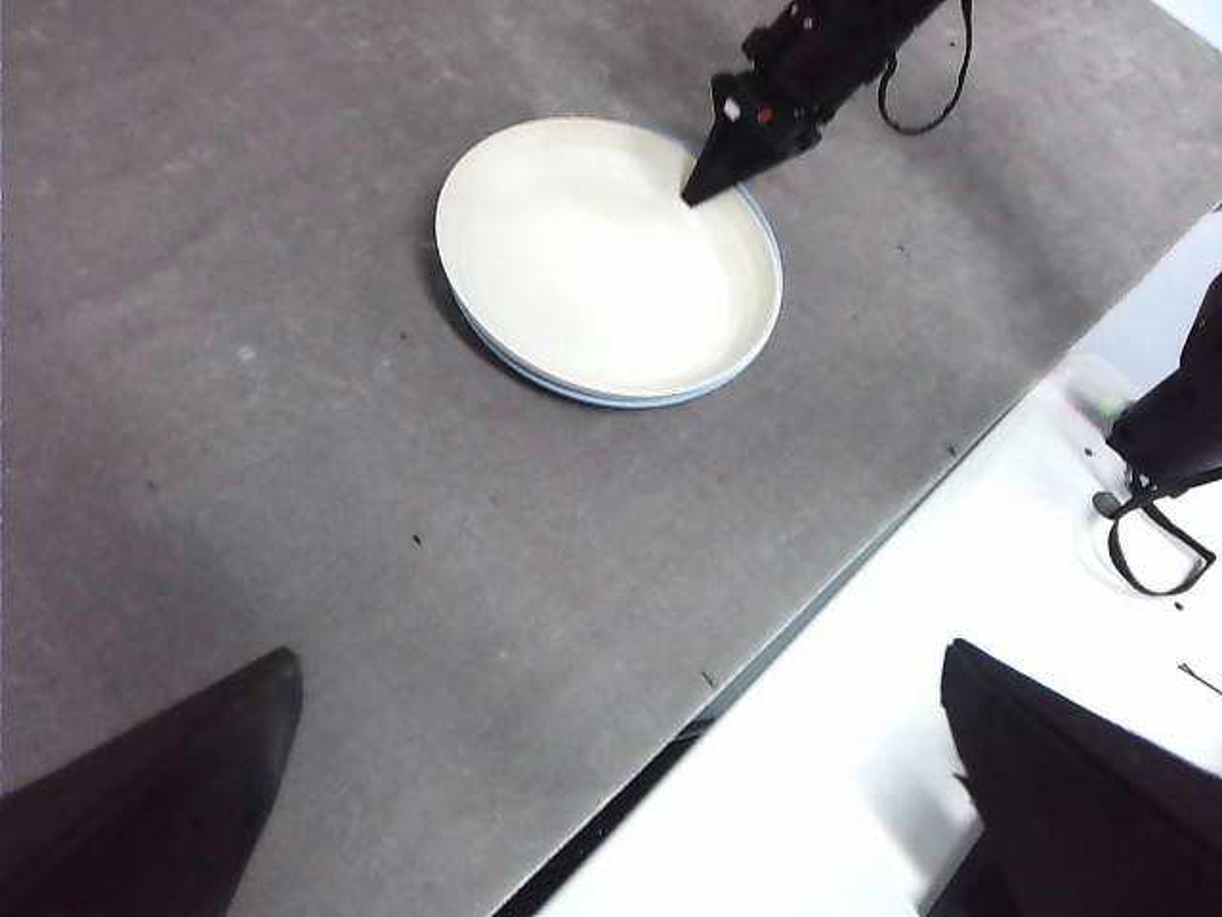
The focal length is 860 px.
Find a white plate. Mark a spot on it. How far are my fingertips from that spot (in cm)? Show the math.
Where the fingertips would meet: pixel (632, 667), depth ≈ 12.3 cm
White plate: pixel (631, 297), depth ≈ 52.1 cm
Forward = object depth − fingertip depth = 52.1 − 12.3 = 39.8 cm
Right of the fingertips ≈ 0.2 cm
Down from the fingertips ≈ -12.7 cm
Distance = √(forward² + right² + down²) = √(39.8² + 0.2² + (-12.7)²) = 41.8 cm
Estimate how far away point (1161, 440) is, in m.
0.52
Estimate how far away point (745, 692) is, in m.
0.43
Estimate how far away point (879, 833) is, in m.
0.41
